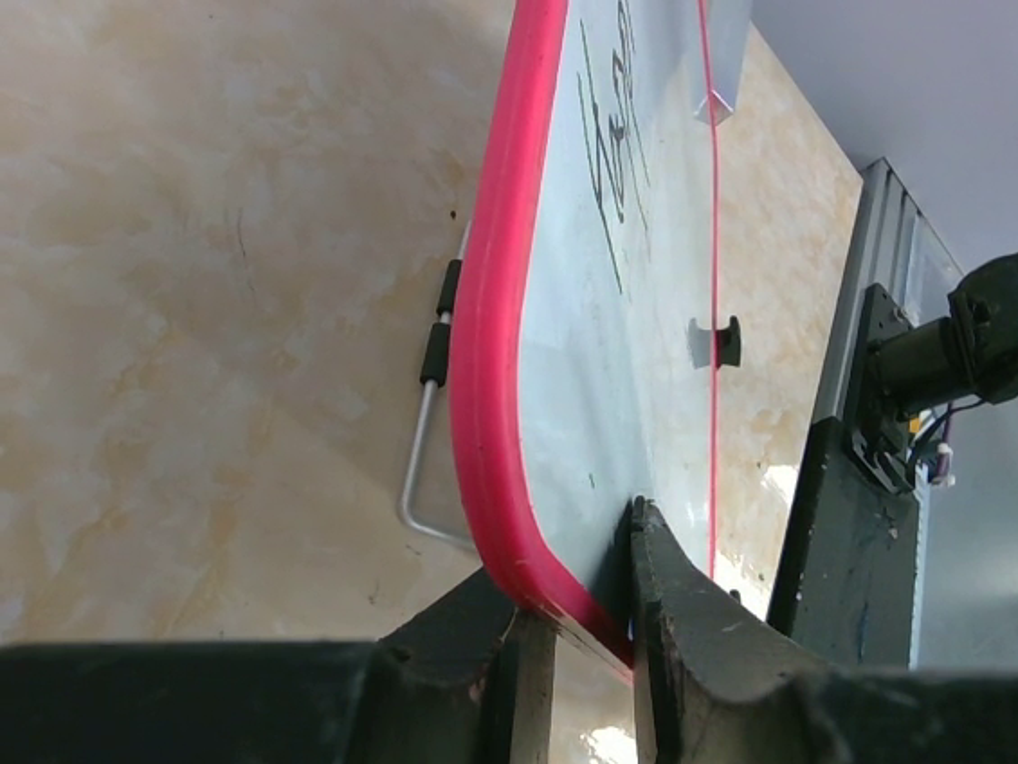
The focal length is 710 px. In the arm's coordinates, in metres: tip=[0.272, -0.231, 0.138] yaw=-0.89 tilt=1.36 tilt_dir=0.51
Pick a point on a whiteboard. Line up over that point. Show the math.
Whiteboard: at (577, 325)
Where the gripper would land: (590, 524)
Gap right in the image ≈ -0.037 m
Gap up in the image ≈ 0.012 m
Image right, in the arm's axes = (cos(yaw), sin(yaw)) = (cos(-0.89), sin(-0.89)) = (0.629, -0.777)
Image up, in the arm's axes = (-sin(yaw), cos(yaw)) = (0.777, 0.629)
Move = gap right × image right + gap up × image up = -0.037 × (0.629, -0.777) + 0.012 × (0.777, 0.629) = (-0.014, 0.036) m
Goal = tip + move = (0.272, -0.231) + (-0.014, 0.036) = (0.258, -0.195) m
Length of the move = √((-0.014)² + 0.036²) = 0.039 m
Lined up already (within 0.02 m)? 0.039 ≥ 0.02, so no
